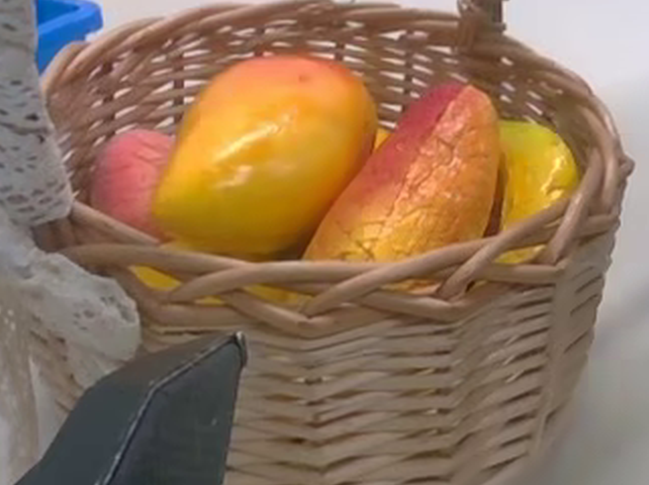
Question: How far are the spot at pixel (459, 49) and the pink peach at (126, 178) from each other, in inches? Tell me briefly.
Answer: From the spot at pixel (459, 49) to the pink peach at (126, 178) it is 5.5 inches.

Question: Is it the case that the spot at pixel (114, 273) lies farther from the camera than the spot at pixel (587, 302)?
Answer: No.

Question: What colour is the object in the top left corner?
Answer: It is bright blue.

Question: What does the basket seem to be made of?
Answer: It seems to be made of woven wicker.

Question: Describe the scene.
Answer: A woven basket holding several colourful fruits, which look artificial, sits on a pale surface. Some whitish lacy material hangs at the left, and a dark, angular gripper finger reaches in from the bottom. Part of something blue shows in the top left corner.

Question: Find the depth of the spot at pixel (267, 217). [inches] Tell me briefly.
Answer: Relative to the camera, the spot at pixel (267, 217) sits at a depth of 9.6 inches.

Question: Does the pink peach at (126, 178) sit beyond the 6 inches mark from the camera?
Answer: Yes.

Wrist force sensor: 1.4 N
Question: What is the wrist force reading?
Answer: 1.4 N

